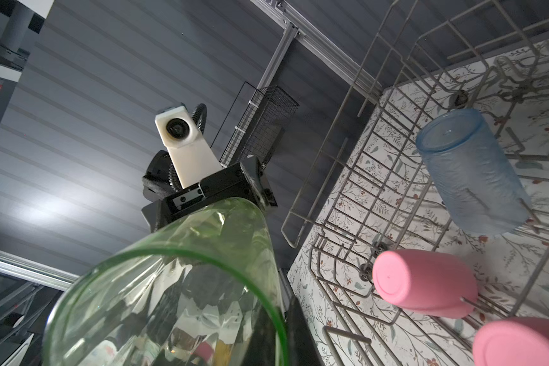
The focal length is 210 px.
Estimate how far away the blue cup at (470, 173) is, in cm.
24.5
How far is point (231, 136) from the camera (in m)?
0.706
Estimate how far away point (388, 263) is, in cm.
27.4
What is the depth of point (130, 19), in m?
0.599
